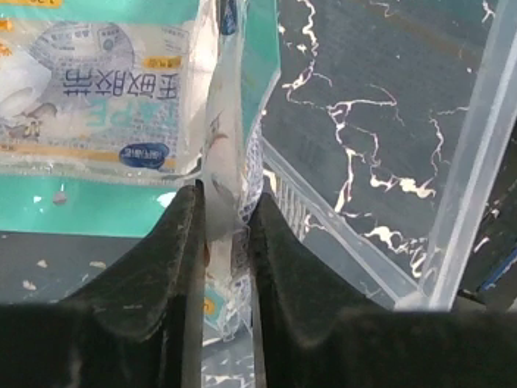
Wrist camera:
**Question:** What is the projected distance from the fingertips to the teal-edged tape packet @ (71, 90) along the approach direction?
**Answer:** Approximately 3.9 centimetres

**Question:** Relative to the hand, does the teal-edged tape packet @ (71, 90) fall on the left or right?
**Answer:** Left

